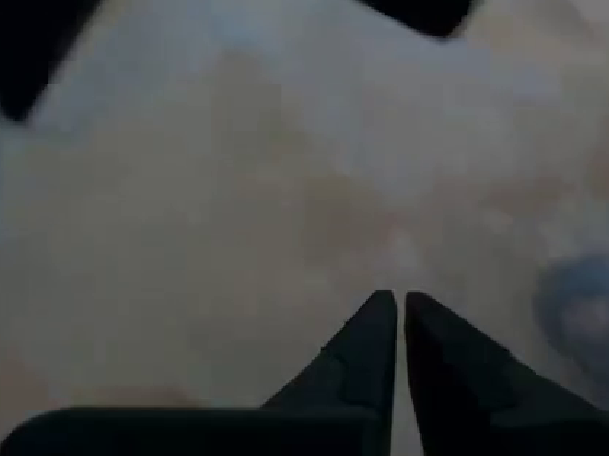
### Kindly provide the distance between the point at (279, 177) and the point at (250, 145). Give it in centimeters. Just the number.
2.9

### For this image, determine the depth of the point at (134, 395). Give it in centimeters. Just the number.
18.5

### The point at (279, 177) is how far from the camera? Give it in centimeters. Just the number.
25.0

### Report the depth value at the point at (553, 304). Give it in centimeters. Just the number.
19.9

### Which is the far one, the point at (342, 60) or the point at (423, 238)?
point at (342, 60)

